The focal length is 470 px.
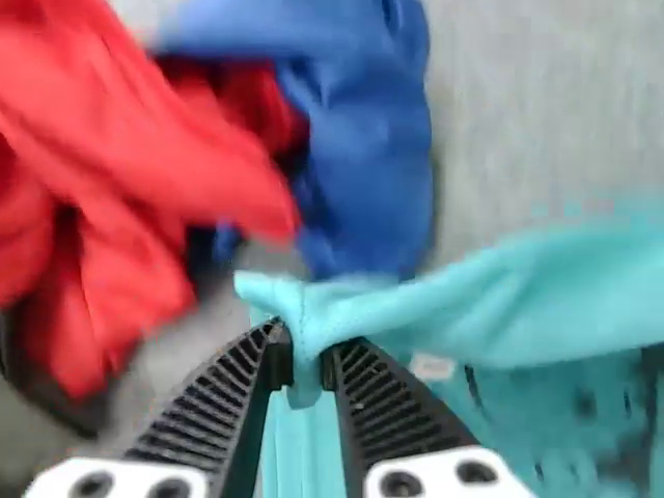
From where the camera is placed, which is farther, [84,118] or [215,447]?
[84,118]

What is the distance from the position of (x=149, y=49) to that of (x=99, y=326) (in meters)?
0.13

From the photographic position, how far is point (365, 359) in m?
0.11

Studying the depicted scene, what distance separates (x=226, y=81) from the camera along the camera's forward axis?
0.717 feet

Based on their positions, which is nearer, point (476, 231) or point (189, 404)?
point (189, 404)

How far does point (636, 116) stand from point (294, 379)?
0.23 m

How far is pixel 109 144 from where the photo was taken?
0.18 meters

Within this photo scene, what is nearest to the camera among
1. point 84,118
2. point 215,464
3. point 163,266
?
point 215,464

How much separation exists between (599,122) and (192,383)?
0.790 ft

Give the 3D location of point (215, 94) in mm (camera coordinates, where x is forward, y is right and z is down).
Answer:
(217, -48, -69)

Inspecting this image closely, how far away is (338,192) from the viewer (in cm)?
20.9

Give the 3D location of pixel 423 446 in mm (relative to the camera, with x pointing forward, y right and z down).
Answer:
(81, 18, 35)

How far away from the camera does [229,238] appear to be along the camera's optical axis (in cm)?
23.1

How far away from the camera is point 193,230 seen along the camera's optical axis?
9.30 inches

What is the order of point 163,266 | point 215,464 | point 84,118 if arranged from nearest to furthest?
point 215,464, point 84,118, point 163,266

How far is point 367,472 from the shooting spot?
3.03 inches

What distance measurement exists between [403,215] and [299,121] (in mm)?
65

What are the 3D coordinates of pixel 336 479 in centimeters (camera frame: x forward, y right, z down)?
(20.4, 0.7, 10.1)

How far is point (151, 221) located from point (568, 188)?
0.656 feet

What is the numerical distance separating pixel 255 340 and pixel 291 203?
3.05 inches

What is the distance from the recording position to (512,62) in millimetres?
256

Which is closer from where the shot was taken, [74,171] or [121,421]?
[74,171]

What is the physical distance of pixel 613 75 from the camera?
0.25m
